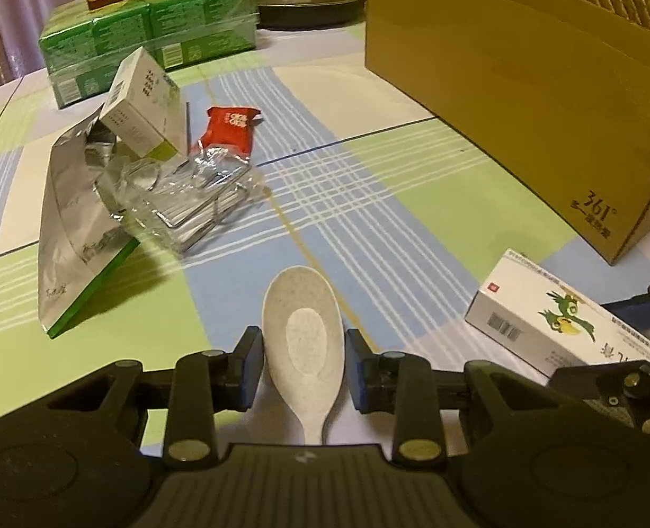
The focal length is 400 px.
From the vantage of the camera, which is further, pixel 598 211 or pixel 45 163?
pixel 45 163

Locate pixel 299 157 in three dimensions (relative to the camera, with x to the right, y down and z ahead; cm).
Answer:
(-1.9, -7.9, 28.1)

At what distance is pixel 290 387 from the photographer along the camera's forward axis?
0.482ft

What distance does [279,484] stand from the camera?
0.177ft

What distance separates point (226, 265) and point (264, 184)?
0.072 m

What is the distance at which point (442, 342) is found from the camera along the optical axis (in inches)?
7.30

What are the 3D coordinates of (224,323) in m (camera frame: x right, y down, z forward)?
(-0.050, 0.030, 0.189)

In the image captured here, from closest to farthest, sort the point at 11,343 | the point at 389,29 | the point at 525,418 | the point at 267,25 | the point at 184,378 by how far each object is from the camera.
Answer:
the point at 525,418
the point at 184,378
the point at 11,343
the point at 389,29
the point at 267,25

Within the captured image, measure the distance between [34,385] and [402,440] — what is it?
19.3 cm

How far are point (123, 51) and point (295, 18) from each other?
0.244 m

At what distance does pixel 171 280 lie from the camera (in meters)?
0.206

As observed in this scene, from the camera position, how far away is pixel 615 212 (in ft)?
0.632

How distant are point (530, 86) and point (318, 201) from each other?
0.548ft

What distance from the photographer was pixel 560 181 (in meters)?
0.229

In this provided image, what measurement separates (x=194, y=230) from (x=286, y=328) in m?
0.088

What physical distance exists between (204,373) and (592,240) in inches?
9.80

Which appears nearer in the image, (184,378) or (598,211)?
(184,378)

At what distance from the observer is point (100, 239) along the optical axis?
0.540 feet

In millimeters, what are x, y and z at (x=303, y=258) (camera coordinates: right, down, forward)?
(-12, -3, 218)

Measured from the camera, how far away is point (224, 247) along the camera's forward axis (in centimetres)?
22.3

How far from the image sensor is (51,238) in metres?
0.170

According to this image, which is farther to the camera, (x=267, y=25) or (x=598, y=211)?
(x=267, y=25)

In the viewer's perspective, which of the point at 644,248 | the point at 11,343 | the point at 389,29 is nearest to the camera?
the point at 11,343
